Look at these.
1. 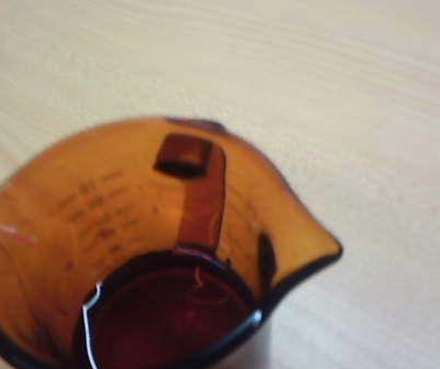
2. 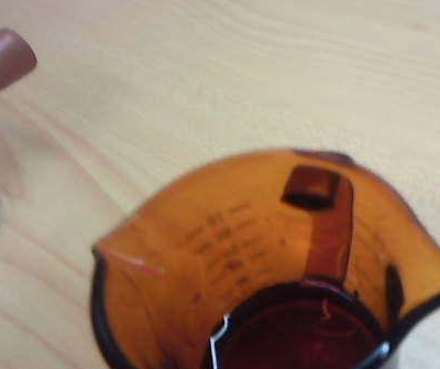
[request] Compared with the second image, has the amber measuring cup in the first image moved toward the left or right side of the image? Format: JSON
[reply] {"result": "left"}
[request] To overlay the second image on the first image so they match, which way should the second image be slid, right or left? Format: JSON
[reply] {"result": "left"}
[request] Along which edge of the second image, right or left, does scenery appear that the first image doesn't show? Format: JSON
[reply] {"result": "left"}
